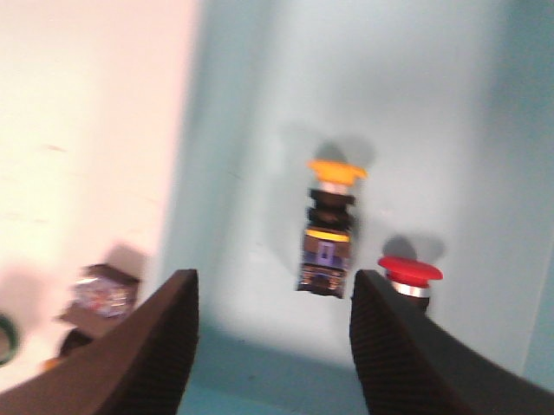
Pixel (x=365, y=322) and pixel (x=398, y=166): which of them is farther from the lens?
Pixel (x=398, y=166).
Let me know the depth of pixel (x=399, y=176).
278 millimeters.
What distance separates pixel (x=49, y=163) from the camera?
298 millimeters.
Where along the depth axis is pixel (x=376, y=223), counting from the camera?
281 millimeters.
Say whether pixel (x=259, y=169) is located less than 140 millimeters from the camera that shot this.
No.
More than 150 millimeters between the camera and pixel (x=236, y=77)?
Yes.
